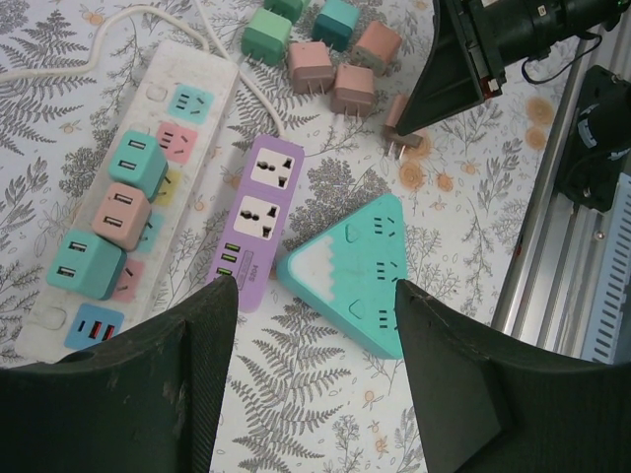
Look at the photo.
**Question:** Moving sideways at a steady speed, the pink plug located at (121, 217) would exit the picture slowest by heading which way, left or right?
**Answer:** right

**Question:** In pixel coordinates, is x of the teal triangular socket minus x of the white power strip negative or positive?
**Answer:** positive

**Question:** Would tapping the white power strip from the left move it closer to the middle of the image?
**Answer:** yes

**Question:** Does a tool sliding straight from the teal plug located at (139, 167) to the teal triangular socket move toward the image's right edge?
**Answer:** yes

